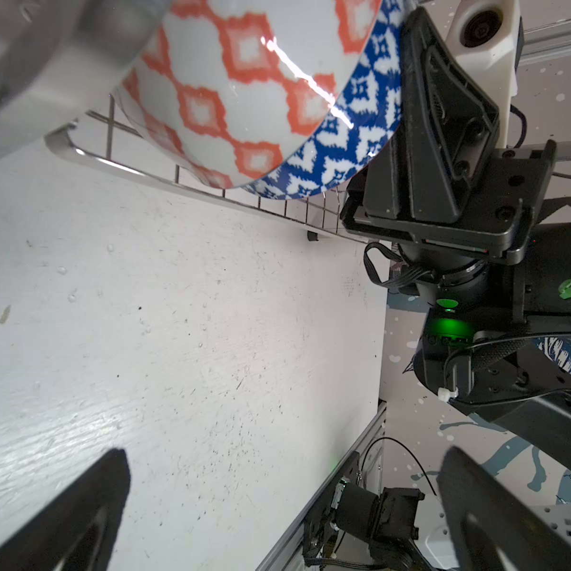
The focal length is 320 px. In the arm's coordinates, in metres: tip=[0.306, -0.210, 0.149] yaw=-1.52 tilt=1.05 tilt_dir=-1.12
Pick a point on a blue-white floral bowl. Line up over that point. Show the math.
Blue-white floral bowl: at (358, 125)
Going straight down, the gripper lands at: (52, 368)
Offset right in the image: about 0.051 m
Offset up in the image: about 0.102 m
Image right, in the arm's axes = (cos(yaw), sin(yaw)) = (cos(-1.52), sin(-1.52)) = (0.051, -0.999)
Image up, in the arm's axes = (-sin(yaw), cos(yaw)) = (0.999, 0.051)
Move = offset right * image right + offset up * image up = 0.051 * (0.051, -0.999) + 0.102 * (0.999, 0.051) = (0.104, -0.046) m
New position = tip + move = (0.306, -0.210) + (0.104, -0.046) = (0.410, -0.256) m
Distance to move = sqrt(0.104^2 + (-0.046)^2) = 0.114 m
Lined up to begin with (within 0.02 m)? 0.114 >= 0.02, so no
